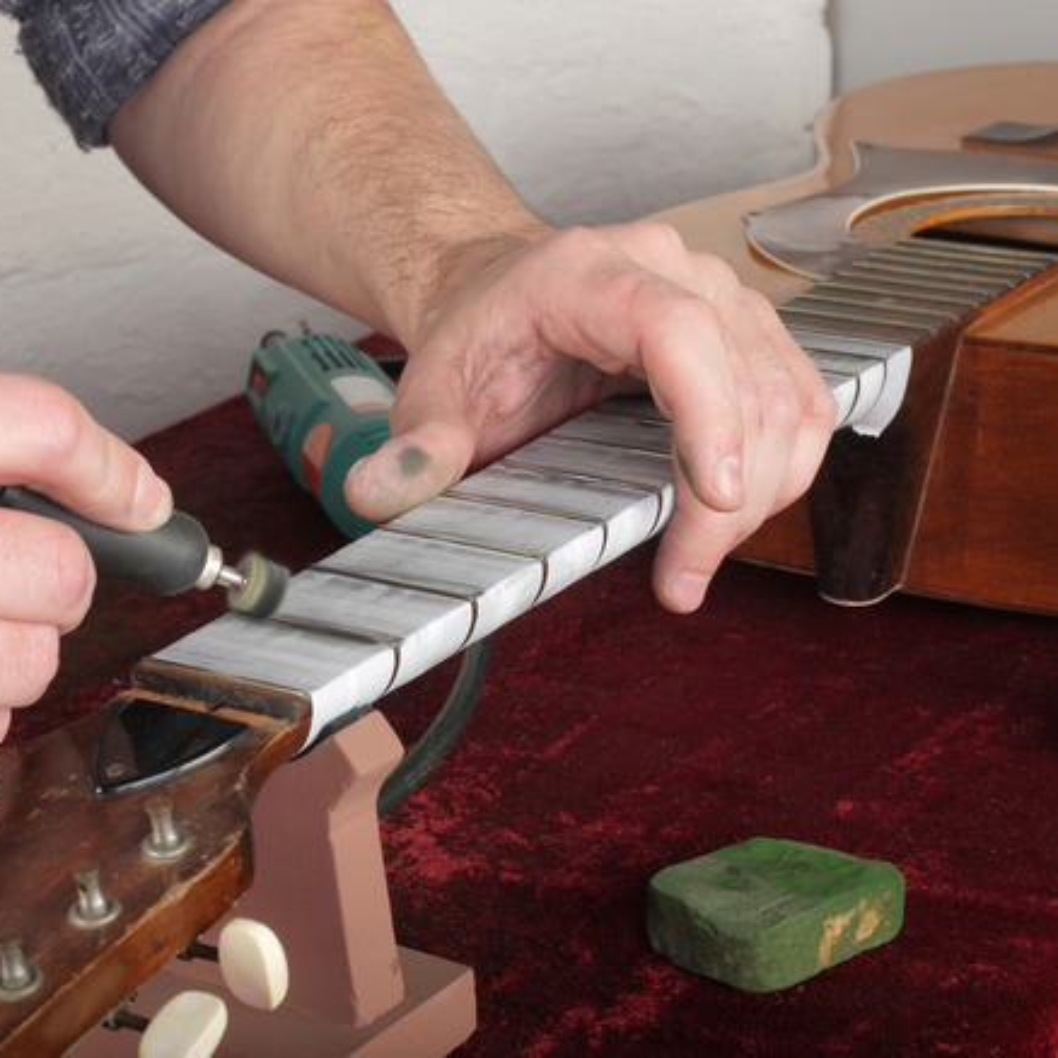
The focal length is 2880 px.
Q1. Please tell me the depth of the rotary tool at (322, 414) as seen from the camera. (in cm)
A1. The rotary tool at (322, 414) sits about 111.5 cm away.

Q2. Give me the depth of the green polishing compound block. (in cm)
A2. The depth is 80.9 cm.

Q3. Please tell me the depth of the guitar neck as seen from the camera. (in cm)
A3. Its depth is about 85.6 cm.

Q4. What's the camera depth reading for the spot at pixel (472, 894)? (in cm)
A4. It's 85.7 cm away.

